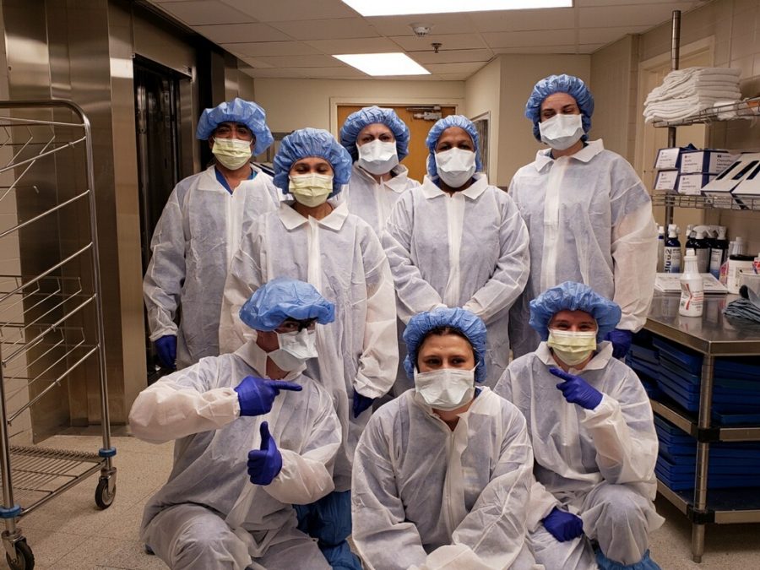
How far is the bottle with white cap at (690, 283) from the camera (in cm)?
253.3
